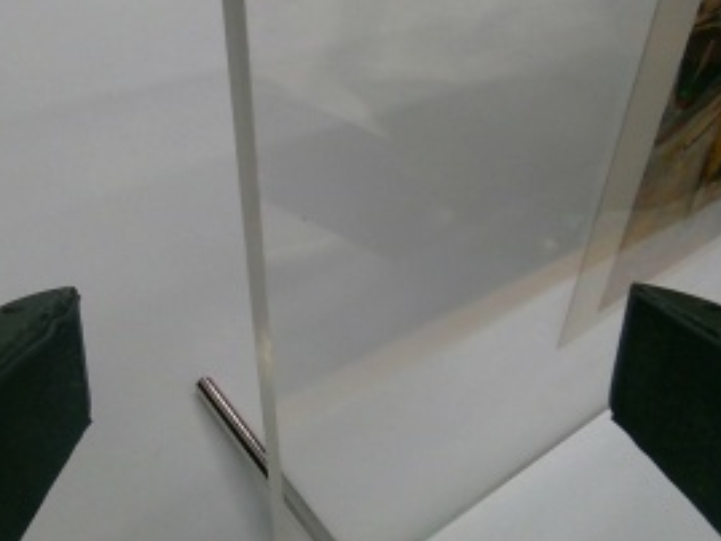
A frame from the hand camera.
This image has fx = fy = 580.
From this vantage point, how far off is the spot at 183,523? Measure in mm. 143 mm
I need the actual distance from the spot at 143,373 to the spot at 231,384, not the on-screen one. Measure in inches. 1.1 in
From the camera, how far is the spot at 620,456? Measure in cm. 18.4 cm
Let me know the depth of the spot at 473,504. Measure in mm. 164 mm
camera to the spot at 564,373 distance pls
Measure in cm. 20.2 cm
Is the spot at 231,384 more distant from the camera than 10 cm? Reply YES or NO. YES
